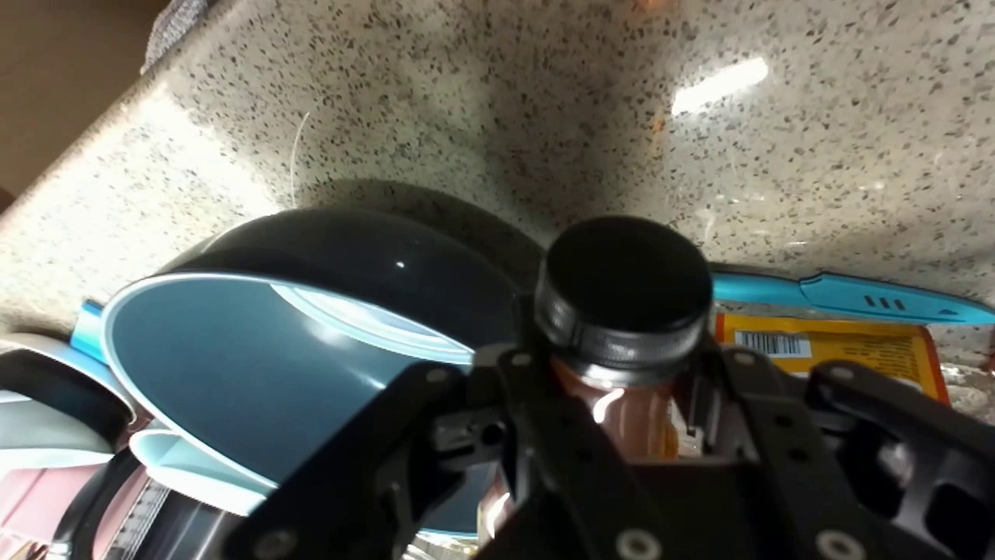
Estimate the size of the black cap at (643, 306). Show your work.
Physical size ≈ 4.0 cm
Opposite edges: (538, 285), (706, 319)
Size in pixels = √((706 - 538)² + (319 - 285)²) = 171 px
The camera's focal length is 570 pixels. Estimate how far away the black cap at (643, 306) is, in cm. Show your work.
Depth = focal length × physical size / size in pixels = 570 × 4.0 / 171 = 13.3 cm
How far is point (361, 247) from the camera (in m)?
0.278
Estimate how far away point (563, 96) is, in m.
0.281
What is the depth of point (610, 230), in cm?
14.9
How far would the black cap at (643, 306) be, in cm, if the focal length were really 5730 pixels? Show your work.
Depth = focal length × physical size / size in pixels = 5730 × 4.0 / 171 = 134.0 cm
